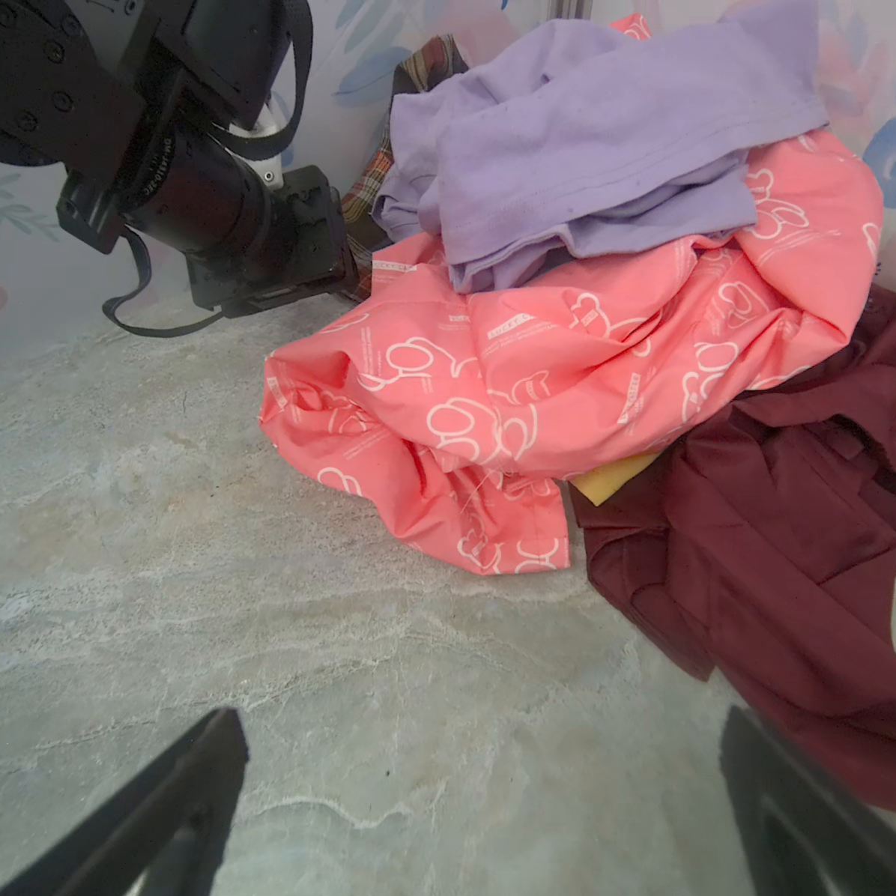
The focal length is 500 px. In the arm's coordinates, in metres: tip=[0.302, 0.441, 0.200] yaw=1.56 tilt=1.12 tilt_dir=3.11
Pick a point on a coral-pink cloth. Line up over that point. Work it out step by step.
Coral-pink cloth: at (443, 401)
Spot straight below the gripper: (461, 812)
Offset right in the picture ≈ -0.015 m
Offset up in the picture ≈ 0.168 m
Picture right, in the arm's axes = (cos(yaw), sin(yaw)) = (cos(1.56), sin(1.56)) = (0.011, 1.000)
Picture up, in the arm's axes = (-sin(yaw), cos(yaw)) = (-1.000, 0.011)
Move = offset right * picture right + offset up * picture up = -0.015 * (0.011, 1.000) + 0.168 * (-1.000, 0.011) = (-0.168, -0.013) m
New position = tip + move = (0.302, 0.441) + (-0.168, -0.013) = (0.134, 0.428) m
Length of the move = sqrt((-0.168)^2 + (-0.013)^2) = 0.169 m
Lined up already (within 0.02 m)? 0.169 >= 0.02, so no
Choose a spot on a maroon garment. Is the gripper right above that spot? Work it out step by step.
Maroon garment: at (754, 545)
Spot straight below the gripper: (461, 812)
Offset right in the picture ≈ 0.148 m
Offset up in the picture ≈ 0.103 m
Picture right, in the arm's axes = (cos(yaw), sin(yaw)) = (cos(1.56), sin(1.56)) = (0.011, 1.000)
Picture up, in the arm's axes = (-sin(yaw), cos(yaw)) = (-1.000, 0.011)
Move = offset right * picture right + offset up * picture up = 0.148 * (0.011, 1.000) + 0.103 * (-1.000, 0.011) = (-0.101, 0.149) m
New position = tip + move = (0.302, 0.441) + (-0.101, 0.149) = (0.201, 0.590) m
Length of the move = sqrt((-0.101)^2 + 0.149^2) = 0.180 m
Lined up (within 0.02 m)? 0.180 >= 0.02, so no
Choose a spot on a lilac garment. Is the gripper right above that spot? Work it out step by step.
Lilac garment: at (583, 144)
Spot straight below the gripper: (461, 812)
Offset right in the picture ≈ 0.061 m
Offset up in the picture ≈ 0.287 m
Picture right, in the arm's axes = (cos(yaw), sin(yaw)) = (cos(1.56), sin(1.56)) = (0.011, 1.000)
Picture up, in the arm's axes = (-sin(yaw), cos(yaw)) = (-1.000, 0.011)
Move = offset right * picture right + offset up * picture up = 0.061 * (0.011, 1.000) + 0.287 * (-1.000, 0.011) = (-0.286, 0.064) m
New position = tip + move = (0.302, 0.441) + (-0.286, 0.064) = (0.016, 0.505) m
Length of the move = sqrt((-0.286)^2 + 0.064^2) = 0.293 m
Lined up (within 0.02 m)? 0.293 >= 0.02, so no
